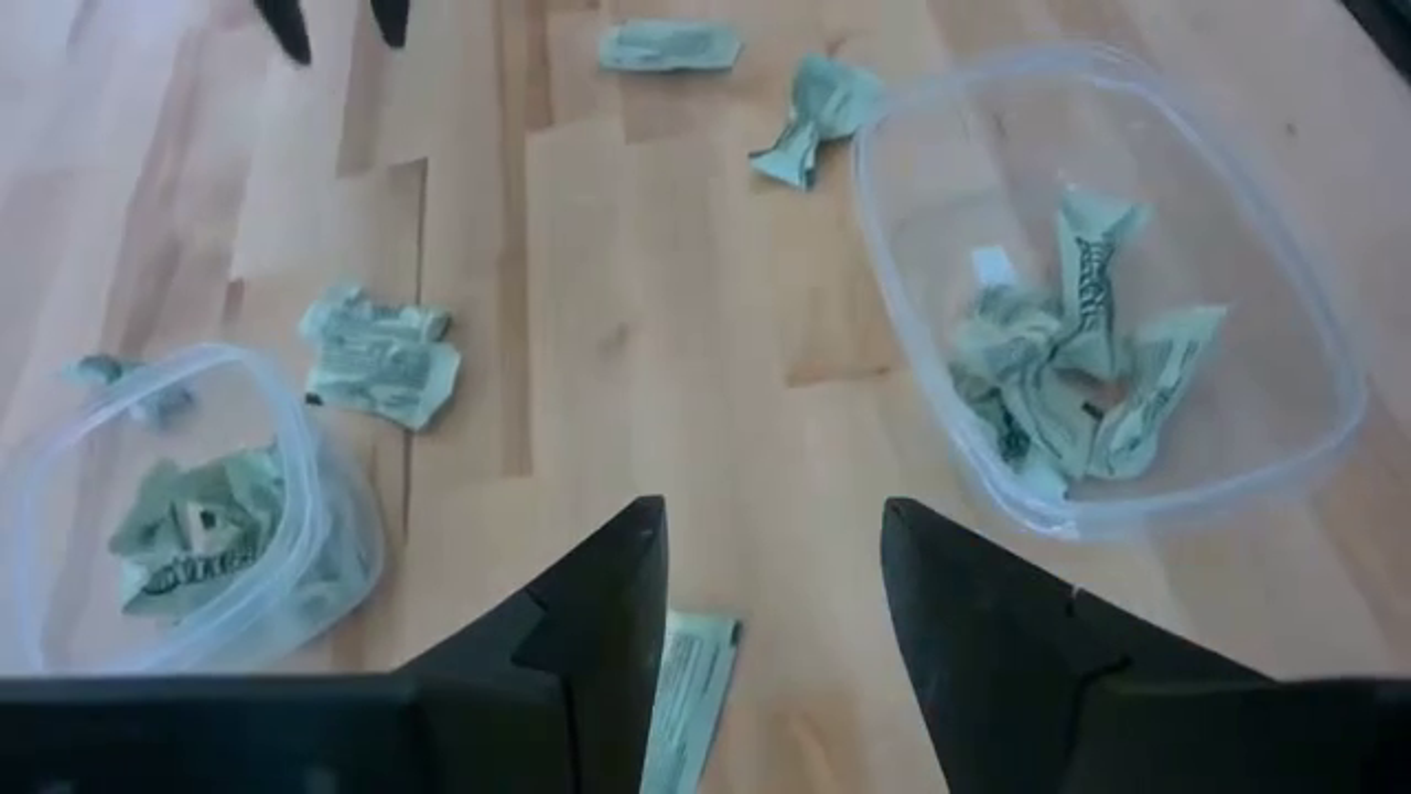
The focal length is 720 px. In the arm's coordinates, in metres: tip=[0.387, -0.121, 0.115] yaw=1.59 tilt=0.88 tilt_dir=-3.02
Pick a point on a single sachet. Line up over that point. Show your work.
Single sachet: at (688, 678)
Spot straight below the gripper: (795, 658)
Error right in the image ≈ -0.030 m
Error up in the image ≈ -0.005 m
Image right, in the arm's axes = (cos(yaw), sin(yaw)) = (cos(1.59), sin(1.59)) = (-0.019, 1.000)
Image up, in the arm's axes = (-sin(yaw), cos(yaw)) = (-1.000, -0.019)
Move = error right × image right + error up × image up = -0.030 × (-0.019, 1.000) + (-0.005) × (-1.000, -0.019) = (0.006, -0.030) m
Target = tip + move = (0.387, -0.121) + (0.006, -0.030) = (0.393, -0.151) m
Distance to move = √(0.006² + (-0.030)²) = 0.031 m
Already lined up (within 0.02 m)? 0.031 ≥ 0.02, so no
